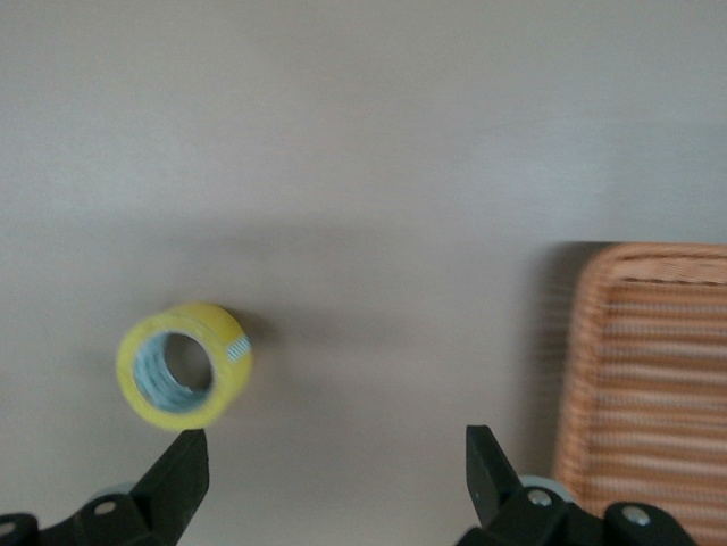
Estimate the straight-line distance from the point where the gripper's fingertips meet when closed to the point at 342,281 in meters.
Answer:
0.245

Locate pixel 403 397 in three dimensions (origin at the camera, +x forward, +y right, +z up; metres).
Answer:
(0.412, 0.035, -0.115)

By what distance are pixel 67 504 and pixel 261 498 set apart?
21.8 cm

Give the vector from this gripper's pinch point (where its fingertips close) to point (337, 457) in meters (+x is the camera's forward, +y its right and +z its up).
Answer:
(0.264, -0.017, -0.119)

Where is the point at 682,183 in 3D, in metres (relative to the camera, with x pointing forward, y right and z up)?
(0.359, 0.261, 0.075)

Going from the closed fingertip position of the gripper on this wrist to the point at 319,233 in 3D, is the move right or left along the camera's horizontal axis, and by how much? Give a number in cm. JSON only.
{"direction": "left", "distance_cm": 3.1}

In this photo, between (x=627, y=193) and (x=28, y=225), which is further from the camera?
(x=28, y=225)

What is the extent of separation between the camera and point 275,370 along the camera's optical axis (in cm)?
42.3

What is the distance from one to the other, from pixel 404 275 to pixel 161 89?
0.276 metres

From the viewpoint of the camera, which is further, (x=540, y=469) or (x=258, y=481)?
(x=258, y=481)

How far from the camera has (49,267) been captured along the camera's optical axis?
1.422ft

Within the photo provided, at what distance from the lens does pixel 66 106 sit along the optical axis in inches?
15.98

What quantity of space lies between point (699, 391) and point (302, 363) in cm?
35.3

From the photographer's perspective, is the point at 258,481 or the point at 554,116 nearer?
the point at 554,116

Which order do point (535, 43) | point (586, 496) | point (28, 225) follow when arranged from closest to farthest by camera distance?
point (535, 43), point (586, 496), point (28, 225)

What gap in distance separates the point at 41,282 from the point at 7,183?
0.100 meters

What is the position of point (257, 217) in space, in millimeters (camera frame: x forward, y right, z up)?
(403, -100, 52)

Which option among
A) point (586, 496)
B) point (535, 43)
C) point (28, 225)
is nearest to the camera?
point (535, 43)

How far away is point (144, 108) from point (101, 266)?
0.157 m

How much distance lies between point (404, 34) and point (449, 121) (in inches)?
3.17

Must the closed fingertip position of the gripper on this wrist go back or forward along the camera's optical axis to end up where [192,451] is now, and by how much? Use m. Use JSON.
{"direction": "back", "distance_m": 0.028}

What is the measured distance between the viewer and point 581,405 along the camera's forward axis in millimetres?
332

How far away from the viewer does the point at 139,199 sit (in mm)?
412

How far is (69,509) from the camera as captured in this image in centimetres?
47.0

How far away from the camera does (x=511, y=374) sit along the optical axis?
396 mm

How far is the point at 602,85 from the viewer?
355mm

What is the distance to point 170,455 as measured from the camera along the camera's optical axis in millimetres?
129
